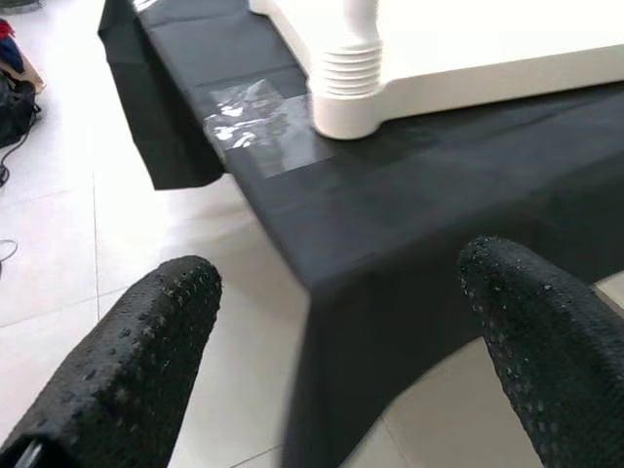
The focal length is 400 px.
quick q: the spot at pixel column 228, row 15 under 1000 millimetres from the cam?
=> yes
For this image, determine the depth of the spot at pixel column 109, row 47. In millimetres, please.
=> 800 millimetres
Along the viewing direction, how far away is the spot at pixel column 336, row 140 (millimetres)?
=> 291 millimetres
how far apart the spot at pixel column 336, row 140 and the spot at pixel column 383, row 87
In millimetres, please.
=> 52 millimetres
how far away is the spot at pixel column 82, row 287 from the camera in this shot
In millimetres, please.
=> 1078 millimetres
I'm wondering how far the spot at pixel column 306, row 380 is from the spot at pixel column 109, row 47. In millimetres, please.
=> 840 millimetres
